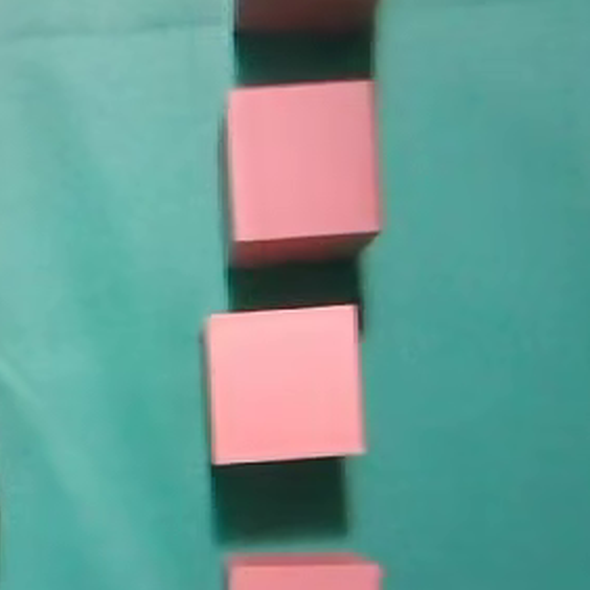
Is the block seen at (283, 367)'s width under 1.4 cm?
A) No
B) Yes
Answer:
A
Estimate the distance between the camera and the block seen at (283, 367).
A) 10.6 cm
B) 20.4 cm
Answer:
B
